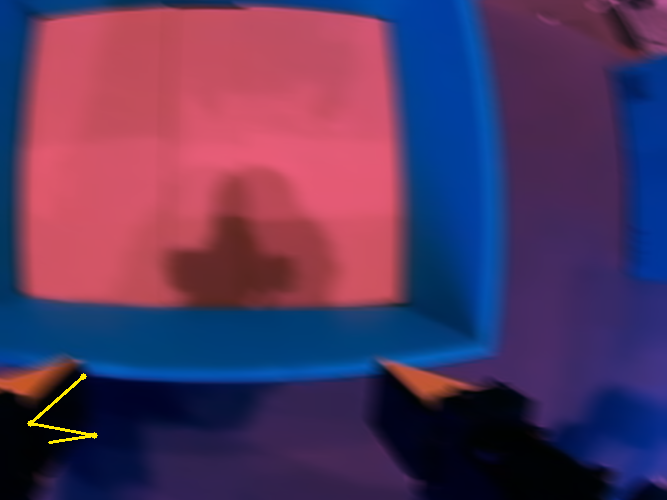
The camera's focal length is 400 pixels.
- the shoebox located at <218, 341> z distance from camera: 0.243 metres
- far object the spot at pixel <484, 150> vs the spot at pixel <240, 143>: the spot at pixel <240, 143>
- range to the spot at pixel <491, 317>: 0.245 metres
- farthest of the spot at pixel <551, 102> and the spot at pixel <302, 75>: the spot at pixel <551, 102>
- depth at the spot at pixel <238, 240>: 0.329 metres
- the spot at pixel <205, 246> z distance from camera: 0.322 metres
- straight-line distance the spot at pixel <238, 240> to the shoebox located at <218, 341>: 0.110 metres
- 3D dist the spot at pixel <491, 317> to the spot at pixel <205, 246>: 0.232 metres
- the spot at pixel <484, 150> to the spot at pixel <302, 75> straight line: 0.181 metres
